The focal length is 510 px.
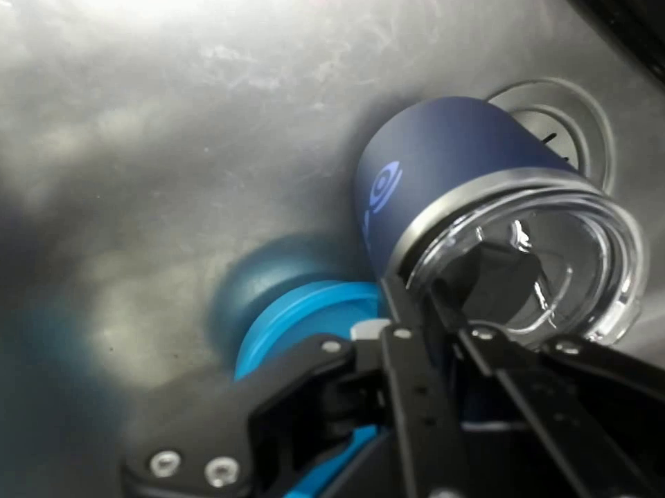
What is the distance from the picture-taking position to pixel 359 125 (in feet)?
0.820

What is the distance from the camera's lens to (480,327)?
132 mm

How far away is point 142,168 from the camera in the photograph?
0.228 metres

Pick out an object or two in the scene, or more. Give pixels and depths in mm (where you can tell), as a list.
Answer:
- sink (145, 158): 227 mm
- drain (599, 124): 290 mm
- thermo cup (436, 145)
- bright blue bowl (298, 320)

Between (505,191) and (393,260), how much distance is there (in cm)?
4.3

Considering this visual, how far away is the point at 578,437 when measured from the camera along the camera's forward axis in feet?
0.274

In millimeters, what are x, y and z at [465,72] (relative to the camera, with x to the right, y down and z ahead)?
(67, -89, 257)

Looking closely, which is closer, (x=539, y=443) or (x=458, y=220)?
(x=539, y=443)

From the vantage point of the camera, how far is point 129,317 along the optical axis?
24.9 centimetres

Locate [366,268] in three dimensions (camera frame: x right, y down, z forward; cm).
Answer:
(1.9, 1.1, 27.8)

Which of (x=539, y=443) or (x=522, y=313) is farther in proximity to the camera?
(x=522, y=313)

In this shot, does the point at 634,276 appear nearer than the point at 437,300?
No

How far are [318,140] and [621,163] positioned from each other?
0.186m

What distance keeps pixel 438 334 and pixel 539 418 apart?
5.4 centimetres

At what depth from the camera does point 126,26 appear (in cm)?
20.8

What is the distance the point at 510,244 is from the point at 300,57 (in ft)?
0.411

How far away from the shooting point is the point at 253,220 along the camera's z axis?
0.822 feet

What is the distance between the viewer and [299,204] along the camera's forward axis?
0.835 ft
